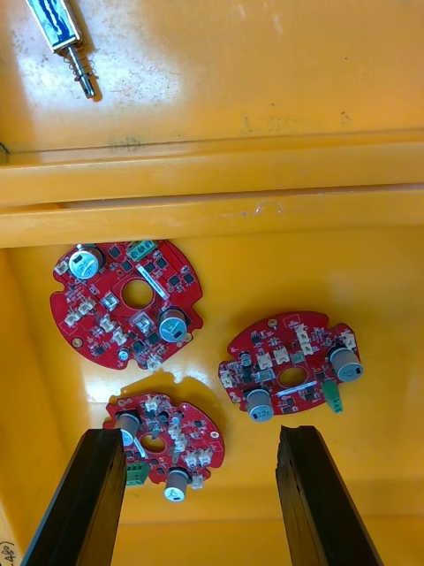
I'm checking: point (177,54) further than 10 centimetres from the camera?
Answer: Yes.
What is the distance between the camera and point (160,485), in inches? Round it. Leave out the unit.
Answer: 11
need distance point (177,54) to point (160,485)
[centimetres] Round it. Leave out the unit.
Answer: 31
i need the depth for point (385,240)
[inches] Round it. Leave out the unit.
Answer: 8
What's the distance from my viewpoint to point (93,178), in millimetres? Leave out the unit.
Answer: 133
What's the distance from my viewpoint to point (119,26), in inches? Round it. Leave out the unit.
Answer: 7
